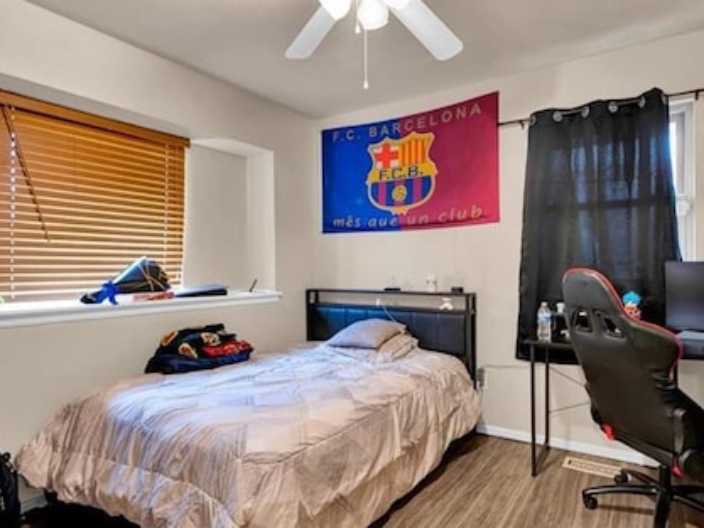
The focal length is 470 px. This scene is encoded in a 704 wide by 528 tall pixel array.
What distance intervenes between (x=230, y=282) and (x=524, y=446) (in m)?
2.49

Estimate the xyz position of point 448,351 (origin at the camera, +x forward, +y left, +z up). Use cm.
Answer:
(339, -70, -64)

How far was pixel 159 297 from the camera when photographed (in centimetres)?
305

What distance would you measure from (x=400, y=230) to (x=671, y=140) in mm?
1845

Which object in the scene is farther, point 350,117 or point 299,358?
point 350,117

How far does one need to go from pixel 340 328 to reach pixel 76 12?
2.68 m

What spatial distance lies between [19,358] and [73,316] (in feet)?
1.04

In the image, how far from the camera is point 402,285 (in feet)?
12.4

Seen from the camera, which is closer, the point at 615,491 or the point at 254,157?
the point at 615,491

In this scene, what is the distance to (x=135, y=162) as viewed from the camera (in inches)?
124

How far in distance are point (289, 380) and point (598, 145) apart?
233cm

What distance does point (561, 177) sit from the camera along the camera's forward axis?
304cm

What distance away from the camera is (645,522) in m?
2.21

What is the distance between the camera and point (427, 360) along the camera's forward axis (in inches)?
120

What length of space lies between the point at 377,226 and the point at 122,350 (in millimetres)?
2053

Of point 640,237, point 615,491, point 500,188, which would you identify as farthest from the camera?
point 500,188

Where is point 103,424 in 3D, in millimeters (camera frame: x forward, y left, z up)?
(2140, 1124, -728)

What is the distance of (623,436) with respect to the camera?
216cm

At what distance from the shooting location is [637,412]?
2.00 m

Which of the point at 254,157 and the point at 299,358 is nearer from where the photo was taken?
the point at 299,358

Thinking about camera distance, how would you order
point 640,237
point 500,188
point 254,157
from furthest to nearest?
1. point 254,157
2. point 500,188
3. point 640,237

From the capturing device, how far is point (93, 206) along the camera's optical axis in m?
2.95

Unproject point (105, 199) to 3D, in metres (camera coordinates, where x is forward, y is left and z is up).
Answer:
(3.01, 1.57, 0.41)
